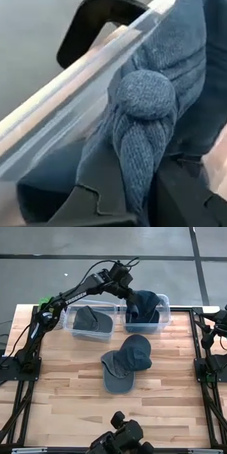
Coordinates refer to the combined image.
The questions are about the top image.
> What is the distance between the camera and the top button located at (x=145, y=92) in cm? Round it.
About 10 cm.
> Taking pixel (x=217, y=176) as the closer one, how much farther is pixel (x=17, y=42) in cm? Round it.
87 cm.
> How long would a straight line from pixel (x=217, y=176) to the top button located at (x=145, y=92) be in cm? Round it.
Approximately 28 cm.
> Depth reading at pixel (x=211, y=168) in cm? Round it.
Around 35 cm.
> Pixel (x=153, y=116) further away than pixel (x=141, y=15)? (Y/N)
N
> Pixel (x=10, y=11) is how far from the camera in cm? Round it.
Roughly 125 cm from the viewpoint.
